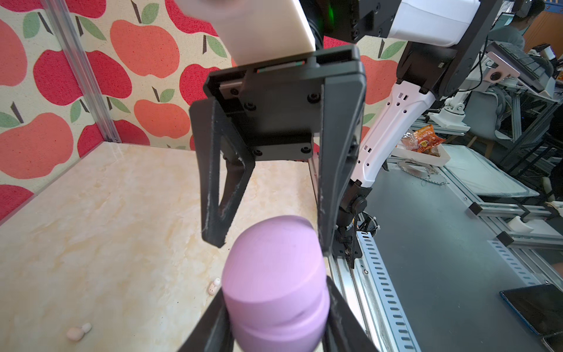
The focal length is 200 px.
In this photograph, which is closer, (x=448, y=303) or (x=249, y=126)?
(x=249, y=126)

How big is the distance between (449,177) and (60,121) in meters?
1.318

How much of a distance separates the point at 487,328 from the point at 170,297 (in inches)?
23.74

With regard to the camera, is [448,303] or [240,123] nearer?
[240,123]

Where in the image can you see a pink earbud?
[214, 286]

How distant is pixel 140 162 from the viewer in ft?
2.010

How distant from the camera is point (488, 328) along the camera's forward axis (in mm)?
380

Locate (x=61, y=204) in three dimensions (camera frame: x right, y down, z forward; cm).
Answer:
(-51.5, 7.2, 46.9)

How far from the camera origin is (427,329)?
1.202ft

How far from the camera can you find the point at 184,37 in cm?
55.4

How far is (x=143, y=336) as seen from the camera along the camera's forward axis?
31.2cm

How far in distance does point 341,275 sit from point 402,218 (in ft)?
0.925

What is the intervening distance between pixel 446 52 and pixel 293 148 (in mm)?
321

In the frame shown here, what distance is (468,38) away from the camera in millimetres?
271

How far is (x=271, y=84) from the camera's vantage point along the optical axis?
111mm

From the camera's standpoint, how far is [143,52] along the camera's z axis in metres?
0.580

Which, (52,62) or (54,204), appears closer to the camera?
(54,204)

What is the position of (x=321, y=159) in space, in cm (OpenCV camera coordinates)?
(2.2, -0.6, 9.8)
